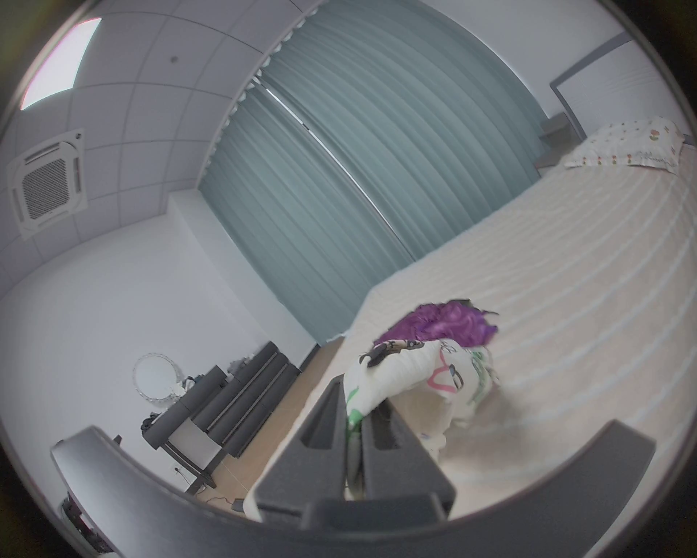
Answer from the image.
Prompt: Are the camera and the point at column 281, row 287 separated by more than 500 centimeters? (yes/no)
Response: No

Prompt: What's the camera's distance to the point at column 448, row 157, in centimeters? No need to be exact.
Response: It's roughly 113 centimeters from the lens.

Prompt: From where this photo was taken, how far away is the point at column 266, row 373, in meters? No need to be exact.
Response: It's roughly 1.81 meters from the lens.

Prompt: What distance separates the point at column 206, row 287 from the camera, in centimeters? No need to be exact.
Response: The depth is 206 centimeters.

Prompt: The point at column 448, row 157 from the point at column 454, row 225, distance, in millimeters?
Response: It comes to 519 millimeters.

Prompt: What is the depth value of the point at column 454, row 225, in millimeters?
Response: The camera is 1319 millimeters from the point at column 454, row 225.

